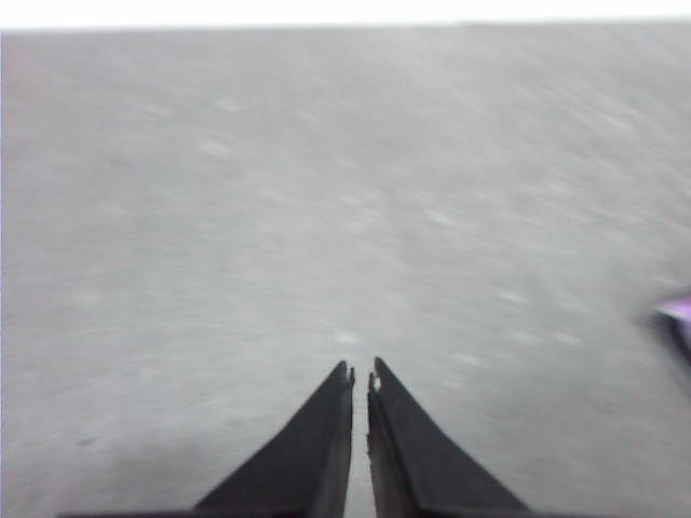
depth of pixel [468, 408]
29.0 centimeters.

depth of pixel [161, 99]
50.1 centimeters.

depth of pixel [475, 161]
47.1 centimeters.

